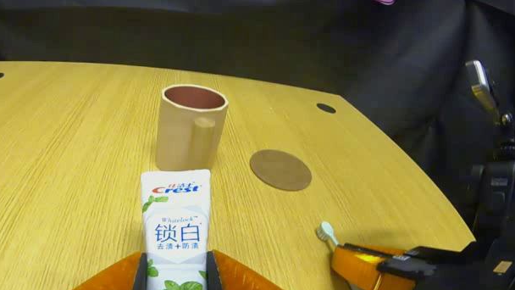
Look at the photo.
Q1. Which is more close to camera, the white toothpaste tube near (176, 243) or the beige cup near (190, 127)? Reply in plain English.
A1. It looks like the white toothpaste tube is nearer.

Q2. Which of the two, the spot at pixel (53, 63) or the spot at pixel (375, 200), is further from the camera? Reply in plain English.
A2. The more distant is the spot at pixel (53, 63).

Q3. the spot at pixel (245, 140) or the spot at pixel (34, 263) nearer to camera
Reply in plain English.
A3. Going with the spot at pixel (34, 263).

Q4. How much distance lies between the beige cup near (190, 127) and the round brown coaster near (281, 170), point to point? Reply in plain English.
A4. Just about 162 mm.

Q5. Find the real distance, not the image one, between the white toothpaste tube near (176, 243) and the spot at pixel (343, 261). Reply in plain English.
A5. approx 179 mm

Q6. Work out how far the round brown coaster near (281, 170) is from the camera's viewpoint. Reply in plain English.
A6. That's 377 mm.

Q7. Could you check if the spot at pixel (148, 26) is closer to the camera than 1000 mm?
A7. yep

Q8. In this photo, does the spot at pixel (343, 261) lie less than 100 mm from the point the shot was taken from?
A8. nope

